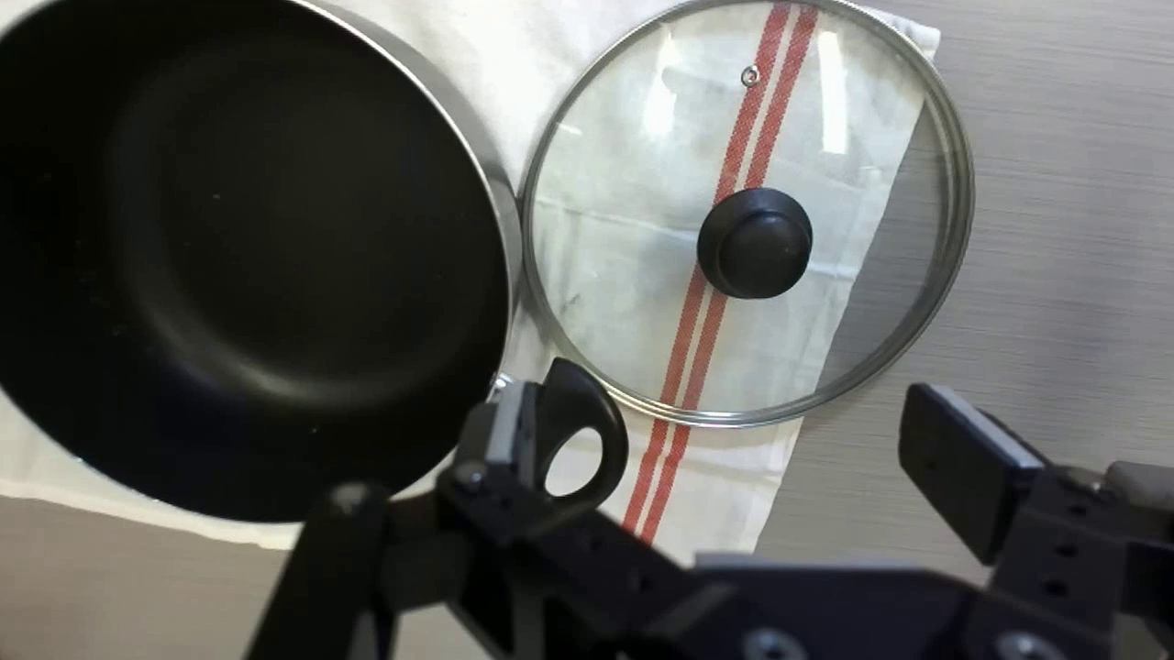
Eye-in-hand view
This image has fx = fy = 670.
Placing cropped thumbnails of the black knob and the pot handle side by side in their original left-to-right order, which would be at the right end, the pot handle or the black knob?
Answer: The black knob
Which side of the frame, left or right, would you cut away to lose the black knob while keeping the pot handle?
Answer: Right
